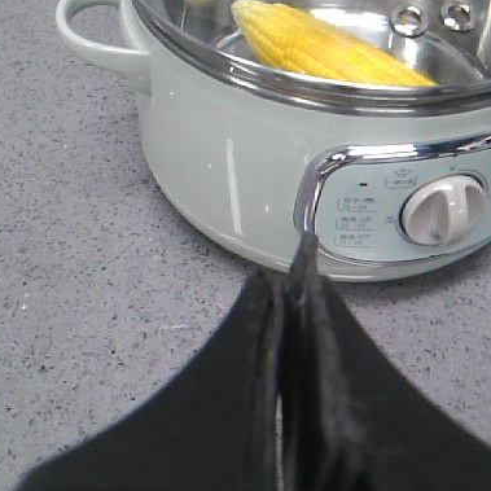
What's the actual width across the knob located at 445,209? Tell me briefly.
My estimate is 1.5 inches.

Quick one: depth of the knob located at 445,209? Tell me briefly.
10.8 inches from the camera.

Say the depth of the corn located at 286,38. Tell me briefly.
The corn located at 286,38 sits about 14.3 inches away.

